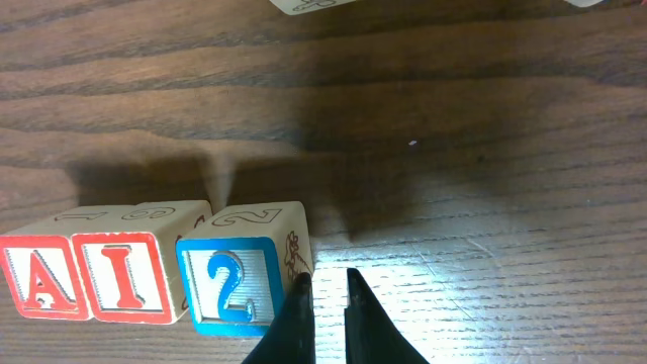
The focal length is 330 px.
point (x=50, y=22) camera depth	114 mm
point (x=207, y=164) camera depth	115 mm
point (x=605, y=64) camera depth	86 mm
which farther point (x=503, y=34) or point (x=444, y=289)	point (x=444, y=289)
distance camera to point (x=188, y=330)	135 mm
